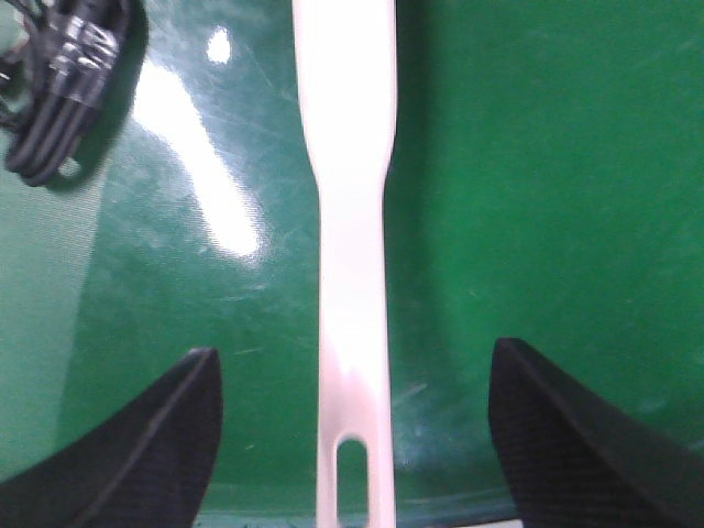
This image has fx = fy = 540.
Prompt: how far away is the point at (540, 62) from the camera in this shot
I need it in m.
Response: Approximately 0.255 m.

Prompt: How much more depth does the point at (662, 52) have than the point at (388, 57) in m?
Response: Something like 0.050 m.

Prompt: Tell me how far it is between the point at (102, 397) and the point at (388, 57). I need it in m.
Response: 0.208 m

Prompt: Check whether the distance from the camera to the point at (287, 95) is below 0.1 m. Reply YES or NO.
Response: NO

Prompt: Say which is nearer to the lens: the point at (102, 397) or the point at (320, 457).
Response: That would be the point at (320, 457).

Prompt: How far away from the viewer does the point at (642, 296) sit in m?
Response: The point at (642, 296) sits about 0.257 m away.

